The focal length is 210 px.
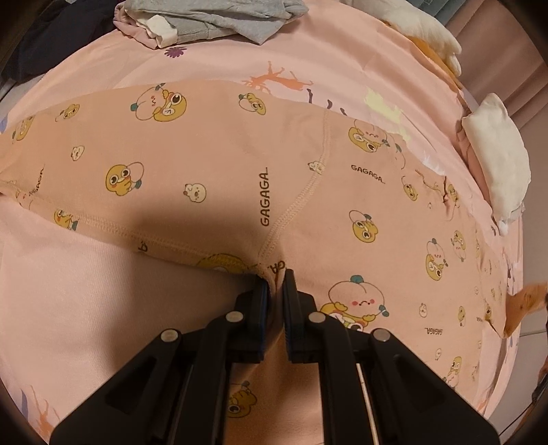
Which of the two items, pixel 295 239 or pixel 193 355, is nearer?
pixel 193 355

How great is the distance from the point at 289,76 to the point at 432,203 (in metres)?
0.209

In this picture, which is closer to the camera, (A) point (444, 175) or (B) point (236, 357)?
(B) point (236, 357)

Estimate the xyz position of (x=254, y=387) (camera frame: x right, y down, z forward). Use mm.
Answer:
(-11, 85, 84)

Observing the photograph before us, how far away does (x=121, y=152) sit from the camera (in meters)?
0.105

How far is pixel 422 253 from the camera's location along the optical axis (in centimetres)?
15.4

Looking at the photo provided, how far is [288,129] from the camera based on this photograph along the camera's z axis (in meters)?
0.153

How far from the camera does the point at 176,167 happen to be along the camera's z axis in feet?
0.375

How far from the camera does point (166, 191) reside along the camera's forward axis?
0.353 ft

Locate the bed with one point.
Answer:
(85, 308)

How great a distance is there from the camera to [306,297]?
9.2 centimetres

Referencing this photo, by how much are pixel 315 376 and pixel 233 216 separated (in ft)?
0.332

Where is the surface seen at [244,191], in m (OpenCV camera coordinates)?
(-0.018, -0.018, 0.121)

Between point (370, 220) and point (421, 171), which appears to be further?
point (421, 171)

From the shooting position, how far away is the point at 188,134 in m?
0.125

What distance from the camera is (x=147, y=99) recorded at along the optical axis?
0.124 metres

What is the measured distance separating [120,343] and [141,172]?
9.8 cm

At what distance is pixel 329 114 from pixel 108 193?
194mm
